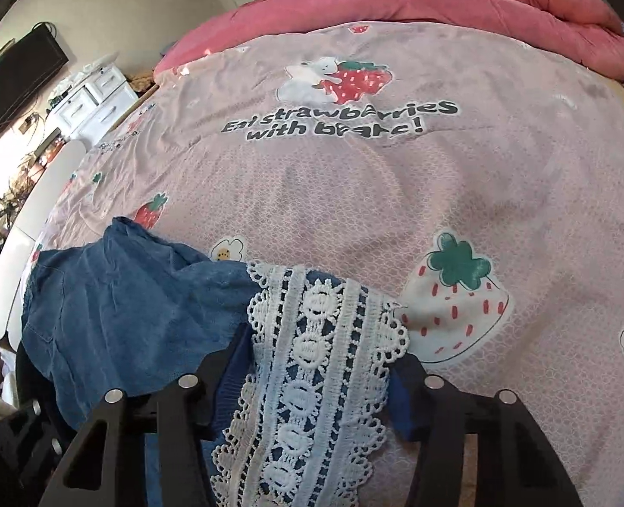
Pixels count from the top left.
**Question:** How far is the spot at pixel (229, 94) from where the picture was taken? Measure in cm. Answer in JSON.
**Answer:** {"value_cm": 35}

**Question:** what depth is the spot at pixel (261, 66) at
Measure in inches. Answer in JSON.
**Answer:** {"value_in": 15}

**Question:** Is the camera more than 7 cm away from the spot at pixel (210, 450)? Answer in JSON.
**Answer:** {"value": true}

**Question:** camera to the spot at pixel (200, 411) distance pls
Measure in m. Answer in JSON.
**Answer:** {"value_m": 0.06}

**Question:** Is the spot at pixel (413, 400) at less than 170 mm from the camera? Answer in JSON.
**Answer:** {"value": true}

